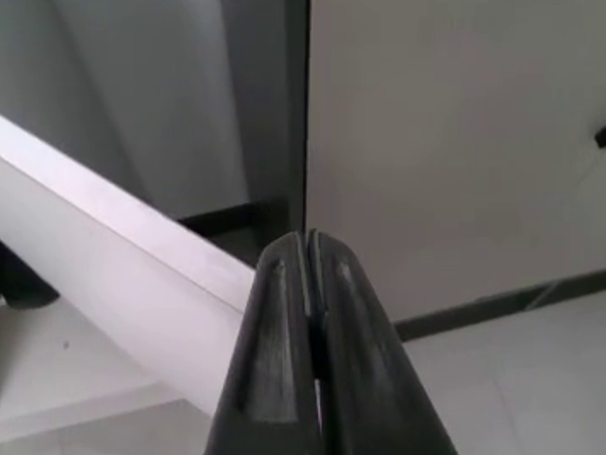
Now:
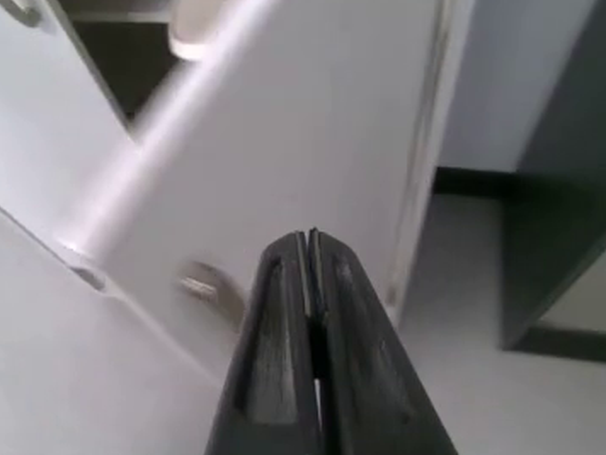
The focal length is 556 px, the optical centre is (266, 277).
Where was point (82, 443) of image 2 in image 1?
out of view
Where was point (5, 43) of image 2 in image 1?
out of view
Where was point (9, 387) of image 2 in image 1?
out of view
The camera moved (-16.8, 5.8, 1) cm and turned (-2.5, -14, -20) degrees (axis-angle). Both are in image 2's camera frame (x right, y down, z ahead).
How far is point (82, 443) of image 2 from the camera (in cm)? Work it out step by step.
Match in image 1: out of view, so can't triangulate
Depth: about 95.0 cm
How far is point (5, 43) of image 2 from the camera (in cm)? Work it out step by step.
Match in image 1: out of view, so can't triangulate
Depth: about 37.6 cm
